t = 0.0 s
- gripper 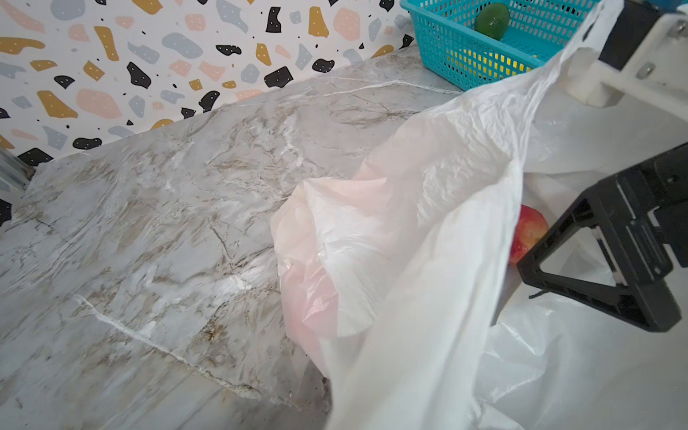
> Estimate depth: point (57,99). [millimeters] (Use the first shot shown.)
586 mm
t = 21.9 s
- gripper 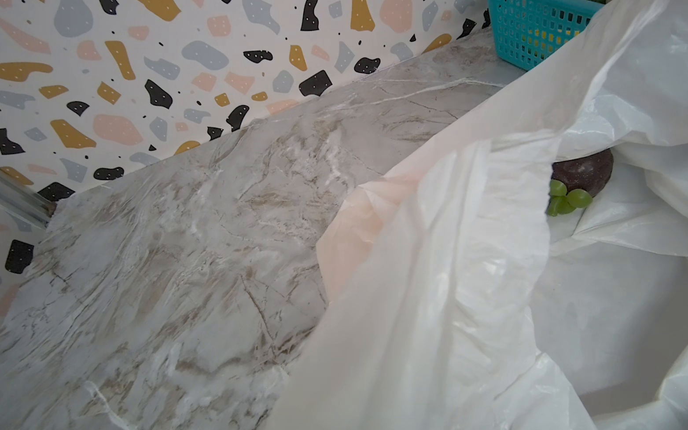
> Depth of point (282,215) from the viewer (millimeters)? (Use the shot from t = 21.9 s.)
382 mm
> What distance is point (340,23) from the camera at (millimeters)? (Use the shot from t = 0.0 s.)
631 mm
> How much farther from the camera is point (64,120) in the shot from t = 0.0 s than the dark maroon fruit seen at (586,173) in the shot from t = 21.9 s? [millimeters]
372 mm
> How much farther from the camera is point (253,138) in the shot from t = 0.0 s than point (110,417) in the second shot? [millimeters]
257 mm
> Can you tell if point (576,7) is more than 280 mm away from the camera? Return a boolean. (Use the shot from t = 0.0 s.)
true
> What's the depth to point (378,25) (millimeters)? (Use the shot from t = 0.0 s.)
652 mm
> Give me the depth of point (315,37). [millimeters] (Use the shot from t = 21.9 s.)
509 mm
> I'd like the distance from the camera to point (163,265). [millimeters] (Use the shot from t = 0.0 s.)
404 mm
